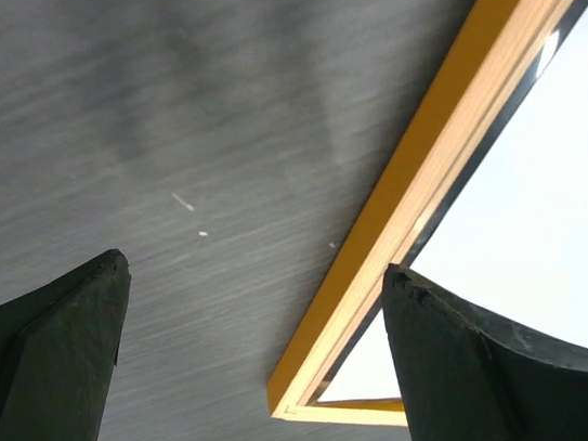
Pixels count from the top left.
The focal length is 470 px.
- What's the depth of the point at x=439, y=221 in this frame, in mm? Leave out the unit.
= 199
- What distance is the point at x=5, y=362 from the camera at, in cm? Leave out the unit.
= 7.5
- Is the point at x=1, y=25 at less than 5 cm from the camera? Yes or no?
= No
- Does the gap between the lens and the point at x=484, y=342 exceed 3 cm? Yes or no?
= Yes
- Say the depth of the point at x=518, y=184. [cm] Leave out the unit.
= 19.9
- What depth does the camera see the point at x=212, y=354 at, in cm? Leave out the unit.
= 23.8
